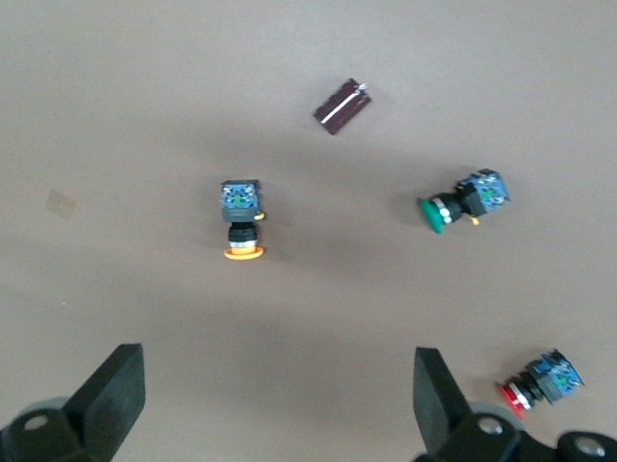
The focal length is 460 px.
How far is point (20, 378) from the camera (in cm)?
54.0
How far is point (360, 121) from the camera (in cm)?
46.1
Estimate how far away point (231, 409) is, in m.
0.535
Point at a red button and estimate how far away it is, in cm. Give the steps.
Pixel: (539, 381)
Opposite edges: (507, 405), (572, 364)
Apparent size = √((572 - 507)² + (405 - 364)²) = 77 px
Physical size ≈ 8.0 cm
Distance = focal length · physical size / apparent size = 460 · 8.0 / 77 = 47.8 cm
